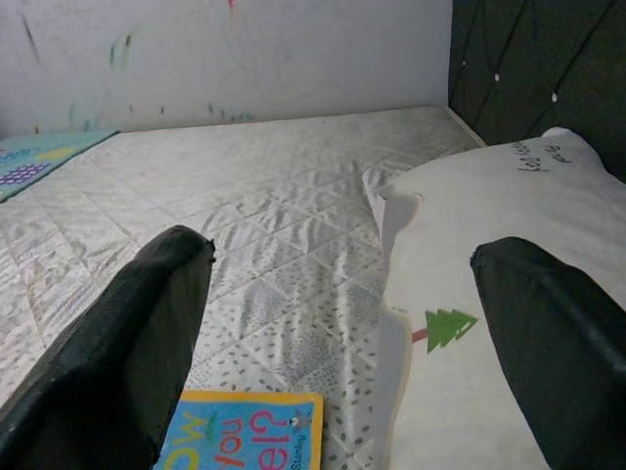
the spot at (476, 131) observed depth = 106.9 centimetres
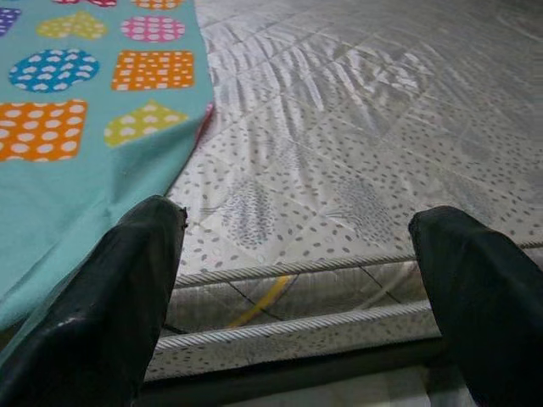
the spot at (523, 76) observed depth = 77.4 centimetres
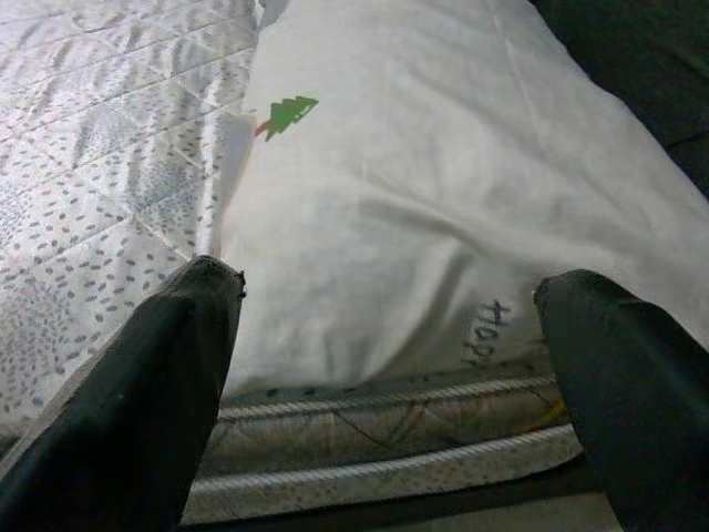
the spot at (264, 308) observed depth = 29.1 centimetres
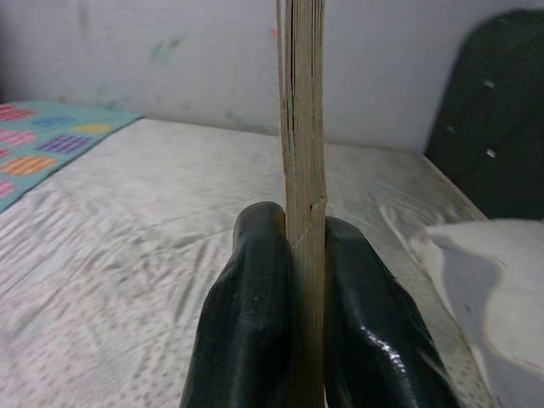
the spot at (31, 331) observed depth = 51.5 centimetres
